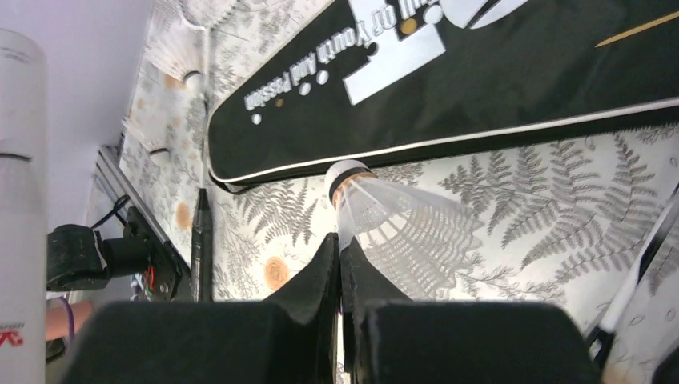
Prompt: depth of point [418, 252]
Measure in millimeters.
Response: 173

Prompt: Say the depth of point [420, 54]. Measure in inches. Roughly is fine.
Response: 10

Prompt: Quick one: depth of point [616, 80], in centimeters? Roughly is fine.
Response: 19

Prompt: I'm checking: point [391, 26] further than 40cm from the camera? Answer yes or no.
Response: no

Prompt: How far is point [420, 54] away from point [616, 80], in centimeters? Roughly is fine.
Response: 12

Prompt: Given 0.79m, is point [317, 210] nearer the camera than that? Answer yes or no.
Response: yes

